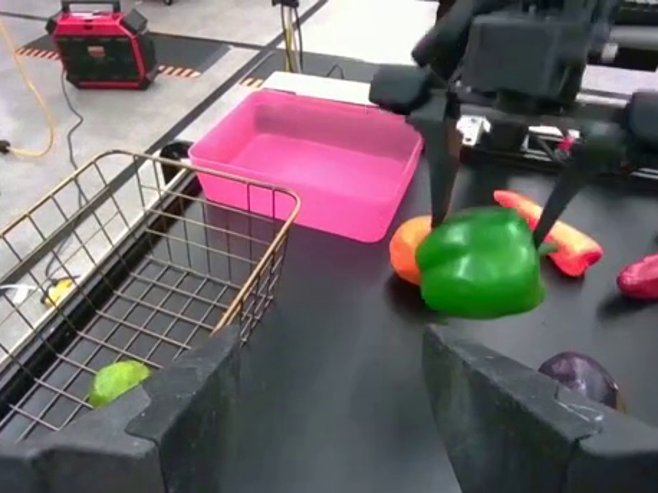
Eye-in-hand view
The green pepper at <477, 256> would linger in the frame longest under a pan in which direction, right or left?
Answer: right
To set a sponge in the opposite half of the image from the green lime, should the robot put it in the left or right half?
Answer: right
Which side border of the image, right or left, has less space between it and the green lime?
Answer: left
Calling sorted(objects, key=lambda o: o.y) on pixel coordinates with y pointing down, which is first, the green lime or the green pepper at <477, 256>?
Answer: the green pepper
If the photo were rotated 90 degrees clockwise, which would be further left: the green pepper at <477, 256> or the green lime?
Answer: the green lime
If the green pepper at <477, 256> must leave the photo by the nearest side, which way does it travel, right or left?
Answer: right
